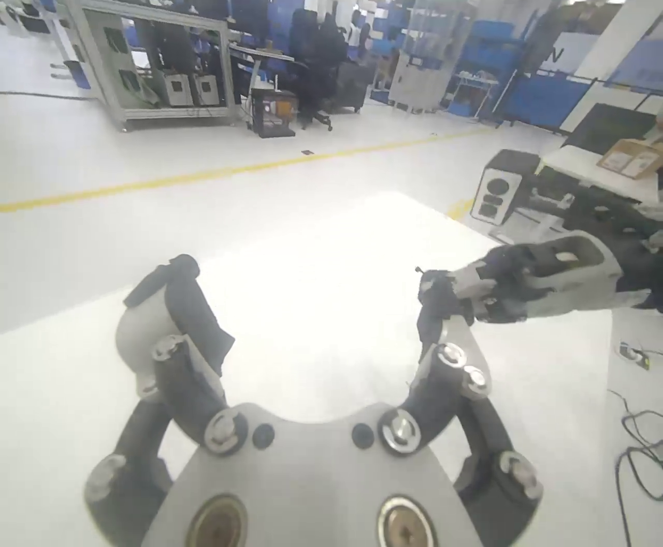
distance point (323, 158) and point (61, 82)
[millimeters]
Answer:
3518 millimeters
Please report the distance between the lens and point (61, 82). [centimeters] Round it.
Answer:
290 centimeters
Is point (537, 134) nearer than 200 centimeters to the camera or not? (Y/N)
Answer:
N
